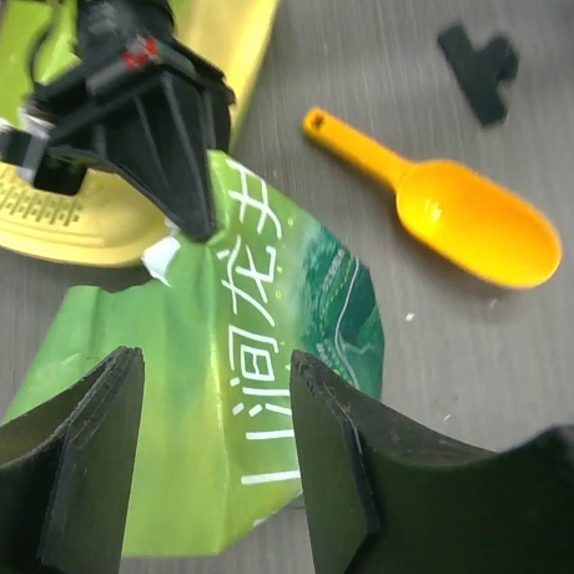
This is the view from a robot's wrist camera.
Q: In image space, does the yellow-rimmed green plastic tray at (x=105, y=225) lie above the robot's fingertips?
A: yes
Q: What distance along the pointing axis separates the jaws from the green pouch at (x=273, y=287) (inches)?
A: 3.5
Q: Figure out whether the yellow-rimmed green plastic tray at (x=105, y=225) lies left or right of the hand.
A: left
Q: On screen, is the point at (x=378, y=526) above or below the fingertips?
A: below
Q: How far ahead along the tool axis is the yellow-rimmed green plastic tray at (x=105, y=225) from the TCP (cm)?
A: 19.1
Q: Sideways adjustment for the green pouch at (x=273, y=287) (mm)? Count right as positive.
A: +29
